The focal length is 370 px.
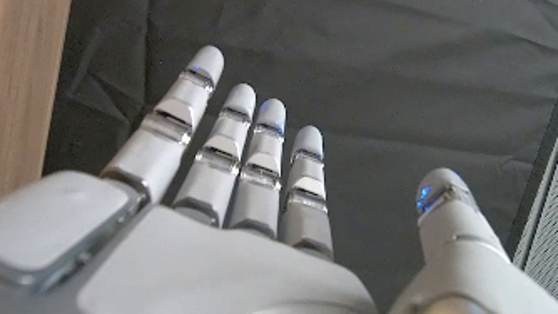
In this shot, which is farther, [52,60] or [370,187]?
[370,187]

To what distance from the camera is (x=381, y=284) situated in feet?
2.28

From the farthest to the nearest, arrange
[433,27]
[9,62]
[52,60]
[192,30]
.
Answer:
[433,27] → [192,30] → [52,60] → [9,62]

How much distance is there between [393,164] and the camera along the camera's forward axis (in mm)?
637

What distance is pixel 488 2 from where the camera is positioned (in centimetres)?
60.6

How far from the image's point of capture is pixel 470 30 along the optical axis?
61.1 centimetres

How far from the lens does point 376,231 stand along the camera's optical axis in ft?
2.17

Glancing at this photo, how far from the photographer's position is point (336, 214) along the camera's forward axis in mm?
631

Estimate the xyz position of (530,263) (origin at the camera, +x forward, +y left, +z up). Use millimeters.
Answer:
(1342, -910, -353)

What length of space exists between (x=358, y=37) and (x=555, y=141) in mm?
471

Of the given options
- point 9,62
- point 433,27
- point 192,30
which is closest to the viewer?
point 9,62

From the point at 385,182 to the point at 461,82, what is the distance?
207 millimetres

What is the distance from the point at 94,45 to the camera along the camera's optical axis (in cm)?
47.6

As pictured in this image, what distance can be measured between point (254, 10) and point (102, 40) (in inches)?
8.00

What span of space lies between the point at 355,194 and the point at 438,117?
191mm

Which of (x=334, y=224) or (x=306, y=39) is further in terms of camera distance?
(x=334, y=224)

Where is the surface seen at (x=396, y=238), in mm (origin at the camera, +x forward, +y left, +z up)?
(677, -215, -136)

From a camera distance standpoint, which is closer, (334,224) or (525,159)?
(334,224)

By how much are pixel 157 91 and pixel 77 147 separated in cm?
12.6

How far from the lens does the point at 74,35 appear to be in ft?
1.53

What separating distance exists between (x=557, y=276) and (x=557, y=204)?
0.736 ft

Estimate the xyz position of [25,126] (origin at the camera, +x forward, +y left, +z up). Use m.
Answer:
(0.388, 0.262, 0.030)

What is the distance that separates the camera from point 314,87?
0.57 metres
